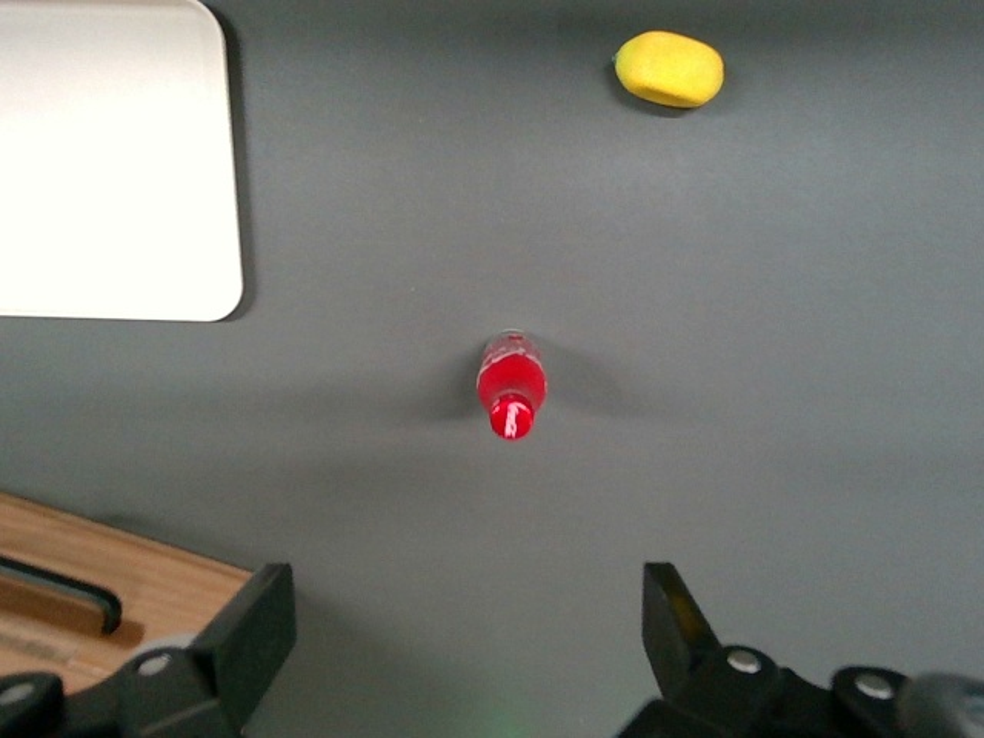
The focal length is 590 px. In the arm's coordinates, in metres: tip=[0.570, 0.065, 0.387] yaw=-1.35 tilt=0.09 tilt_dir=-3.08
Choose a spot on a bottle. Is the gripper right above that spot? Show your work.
Bottle: pixel (511, 383)
Where the gripper would land: (496, 334)
Offset right in the image: about 0.013 m
Offset up in the image: about -0.013 m
Image right, in the arm's axes = (cos(yaw), sin(yaw)) = (cos(-1.35), sin(-1.35)) = (0.219, -0.976)
Image up, in the arm's axes = (-sin(yaw), cos(yaw)) = (0.976, 0.219)
Move = offset right * image right + offset up * image up = 0.013 * (0.219, -0.976) + (-0.013) * (0.976, 0.219) = (-0.010, -0.016) m
New position = tip + move = (0.570, 0.065) + (-0.010, -0.016) = (0.560, 0.049) m
Distance to move = sqrt((-0.010)^2 + (-0.016)^2) = 0.019 m
Lined up (within 0.02 m)? 0.019 < 0.02, so yes
